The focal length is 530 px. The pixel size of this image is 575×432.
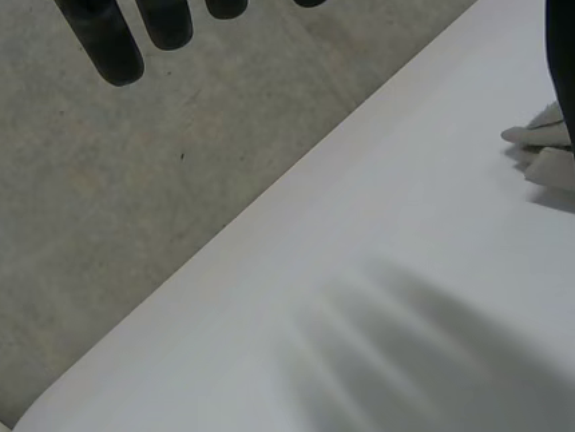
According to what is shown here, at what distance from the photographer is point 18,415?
635 mm

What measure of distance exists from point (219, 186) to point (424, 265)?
1.288 ft

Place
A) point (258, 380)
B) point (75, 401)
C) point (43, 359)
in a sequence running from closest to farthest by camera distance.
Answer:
point (258, 380) → point (75, 401) → point (43, 359)

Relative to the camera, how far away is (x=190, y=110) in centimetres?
63.0

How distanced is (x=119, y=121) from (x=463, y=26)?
17.16 inches

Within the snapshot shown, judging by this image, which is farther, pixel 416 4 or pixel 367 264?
pixel 416 4

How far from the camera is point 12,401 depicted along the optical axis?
635 mm

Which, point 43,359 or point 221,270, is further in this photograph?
point 43,359

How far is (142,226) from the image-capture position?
2.100 feet

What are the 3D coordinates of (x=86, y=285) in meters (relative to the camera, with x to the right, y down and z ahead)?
(-0.235, 0.081, 0.635)

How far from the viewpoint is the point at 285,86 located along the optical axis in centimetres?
65.5

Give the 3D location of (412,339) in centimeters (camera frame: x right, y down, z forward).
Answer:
(6.4, 6.3, 26.5)

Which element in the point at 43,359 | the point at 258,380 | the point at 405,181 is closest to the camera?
the point at 258,380

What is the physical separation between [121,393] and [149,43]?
0.375 meters

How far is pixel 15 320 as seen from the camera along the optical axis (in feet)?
2.039

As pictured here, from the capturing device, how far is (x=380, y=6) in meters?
0.669

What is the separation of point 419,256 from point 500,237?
0.055m

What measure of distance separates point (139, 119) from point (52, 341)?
280 mm

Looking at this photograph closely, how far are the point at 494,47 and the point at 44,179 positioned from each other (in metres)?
0.501

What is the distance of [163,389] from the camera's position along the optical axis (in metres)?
0.419

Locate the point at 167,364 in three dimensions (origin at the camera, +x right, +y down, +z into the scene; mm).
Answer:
(-100, 125, 452)

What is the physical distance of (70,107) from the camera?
0.596 meters

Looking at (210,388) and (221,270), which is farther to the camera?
(221,270)
